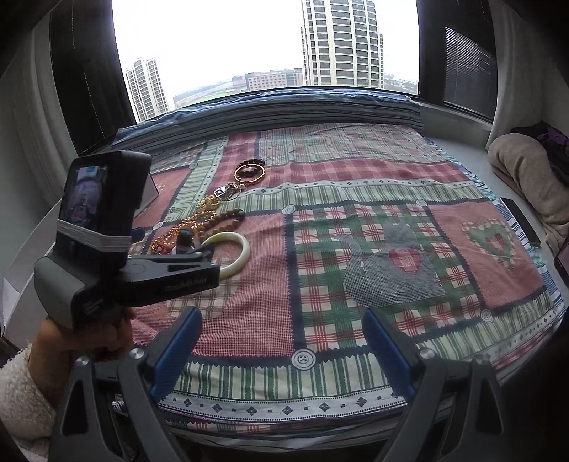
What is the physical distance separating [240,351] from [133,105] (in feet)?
3.503

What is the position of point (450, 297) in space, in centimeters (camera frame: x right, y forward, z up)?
(21.1, 20.7, -6.5)

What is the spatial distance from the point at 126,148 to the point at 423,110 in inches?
45.51

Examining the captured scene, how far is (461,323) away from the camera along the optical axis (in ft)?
0.598

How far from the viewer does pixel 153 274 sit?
0.128 metres

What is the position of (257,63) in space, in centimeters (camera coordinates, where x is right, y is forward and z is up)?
(-8.9, 61.3, 69.4)

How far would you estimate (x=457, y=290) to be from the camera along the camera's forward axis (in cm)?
21.0

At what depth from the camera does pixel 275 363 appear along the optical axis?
19.3cm

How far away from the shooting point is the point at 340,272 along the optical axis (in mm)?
258

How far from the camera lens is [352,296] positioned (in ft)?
0.771

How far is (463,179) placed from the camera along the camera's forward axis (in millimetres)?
371

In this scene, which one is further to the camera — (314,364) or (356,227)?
(356,227)

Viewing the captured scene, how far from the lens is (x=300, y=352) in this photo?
19.9 centimetres

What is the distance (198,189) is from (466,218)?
0.548 metres

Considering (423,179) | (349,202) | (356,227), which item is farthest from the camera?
(423,179)

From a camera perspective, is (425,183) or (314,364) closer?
(314,364)

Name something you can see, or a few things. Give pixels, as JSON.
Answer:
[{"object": "dark phone", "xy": [519, 217]}, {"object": "beige cushion", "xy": [526, 178]}]

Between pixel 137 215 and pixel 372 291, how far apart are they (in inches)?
18.64
